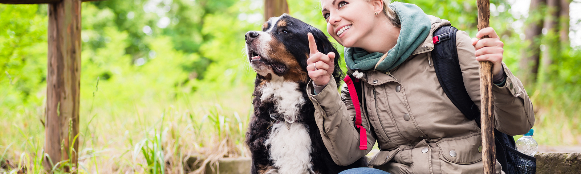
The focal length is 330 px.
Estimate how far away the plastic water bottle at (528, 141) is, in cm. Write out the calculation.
Opposite edges: (532, 128), (532, 156)
Physical size: about 21.6 cm
Size in the image = 156 - 128 = 28 px
Distance = focal length * physical size / size in the image = 330 * 21.6 / 28 = 254.6 cm
